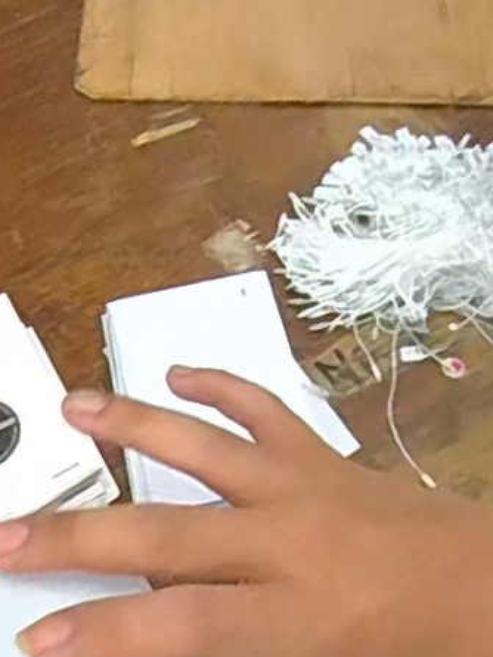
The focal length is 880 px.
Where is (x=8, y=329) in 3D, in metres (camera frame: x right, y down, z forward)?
(-0.101, 0.001, 0.369)

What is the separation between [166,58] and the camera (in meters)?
0.481

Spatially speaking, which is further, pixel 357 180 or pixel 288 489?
pixel 357 180

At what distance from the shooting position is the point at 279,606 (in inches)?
9.39

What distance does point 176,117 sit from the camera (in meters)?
0.464

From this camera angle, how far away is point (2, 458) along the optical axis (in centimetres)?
34.1

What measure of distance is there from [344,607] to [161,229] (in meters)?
0.233

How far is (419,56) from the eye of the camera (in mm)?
489

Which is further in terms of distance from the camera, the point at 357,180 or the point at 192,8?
the point at 192,8

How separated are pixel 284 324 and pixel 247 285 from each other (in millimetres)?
24

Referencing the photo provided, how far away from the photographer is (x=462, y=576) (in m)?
0.259

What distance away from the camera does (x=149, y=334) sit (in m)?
0.392

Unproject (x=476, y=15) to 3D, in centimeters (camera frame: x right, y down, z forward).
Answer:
(13.3, -18.1, 50.6)

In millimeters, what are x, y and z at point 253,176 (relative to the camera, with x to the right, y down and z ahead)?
(3, -78, 447)

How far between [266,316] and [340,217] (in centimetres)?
6.9

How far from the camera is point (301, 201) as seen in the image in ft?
1.440

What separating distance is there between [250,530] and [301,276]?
185mm

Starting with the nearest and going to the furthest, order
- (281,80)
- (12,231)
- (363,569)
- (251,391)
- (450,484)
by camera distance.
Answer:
1. (363,569)
2. (251,391)
3. (450,484)
4. (12,231)
5. (281,80)

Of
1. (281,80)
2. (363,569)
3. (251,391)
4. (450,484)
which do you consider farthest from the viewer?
(281,80)

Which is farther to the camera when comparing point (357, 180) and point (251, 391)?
point (357, 180)

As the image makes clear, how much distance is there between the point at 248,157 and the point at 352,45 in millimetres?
99

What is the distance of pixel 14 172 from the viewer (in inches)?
17.45

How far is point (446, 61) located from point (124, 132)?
7.22 inches
